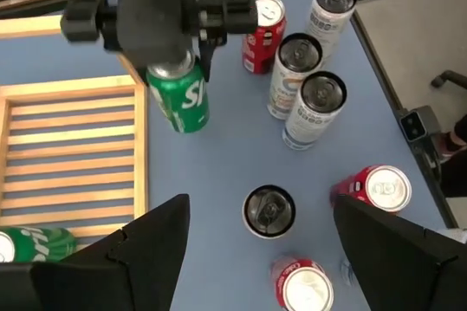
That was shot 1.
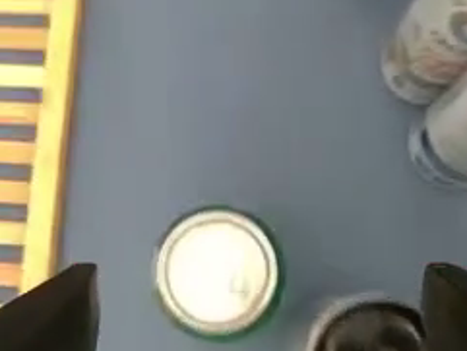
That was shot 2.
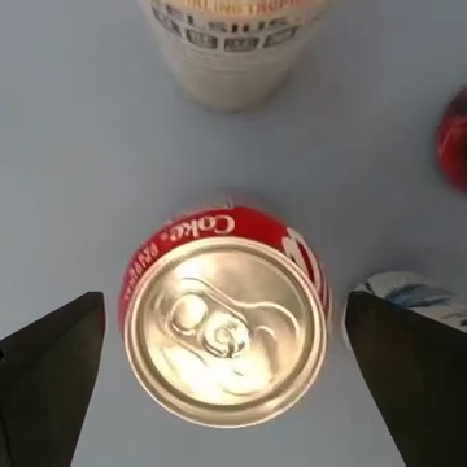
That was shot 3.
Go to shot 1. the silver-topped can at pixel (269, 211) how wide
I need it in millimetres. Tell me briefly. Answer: Around 56mm, I'd say.
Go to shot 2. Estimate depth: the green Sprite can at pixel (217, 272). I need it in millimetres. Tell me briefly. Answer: 290mm, roughly.
